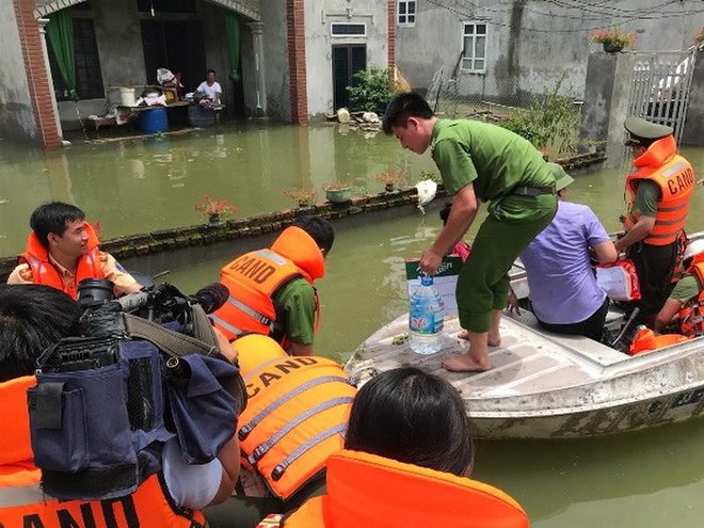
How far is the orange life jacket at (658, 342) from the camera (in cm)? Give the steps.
Endpoints: (628, 352), (689, 337)
Real size ≈ 38.1 cm
Size in pixels = √((689 - 628)² + (352 - 337)²) = 63 px
Focal length ≈ 610 px
Distance = focal length × real size / size in pixels = 610 × 38.1 / 63 = 368.9 cm
